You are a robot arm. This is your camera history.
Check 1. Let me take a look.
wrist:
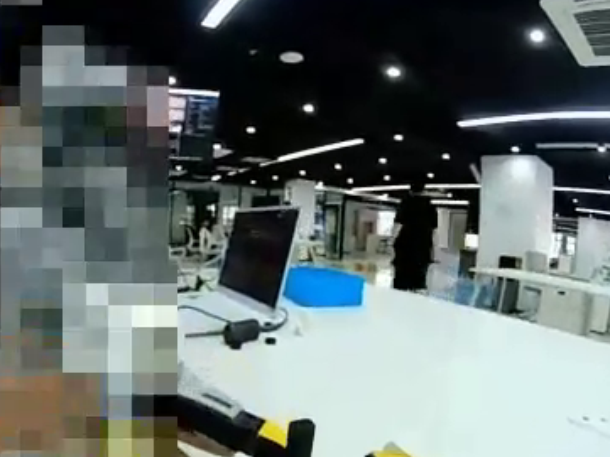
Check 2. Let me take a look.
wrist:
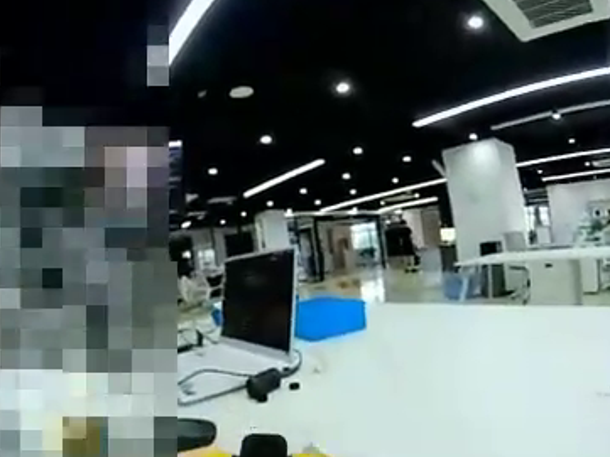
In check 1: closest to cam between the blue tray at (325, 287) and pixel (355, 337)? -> The closer one is pixel (355, 337).
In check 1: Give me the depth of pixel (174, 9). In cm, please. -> It's 247.0 cm away.
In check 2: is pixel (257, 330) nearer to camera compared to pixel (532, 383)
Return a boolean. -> False
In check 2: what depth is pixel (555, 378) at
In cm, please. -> It's roughly 47.8 cm from the lens.
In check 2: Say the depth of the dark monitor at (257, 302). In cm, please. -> It's about 82.0 cm away.
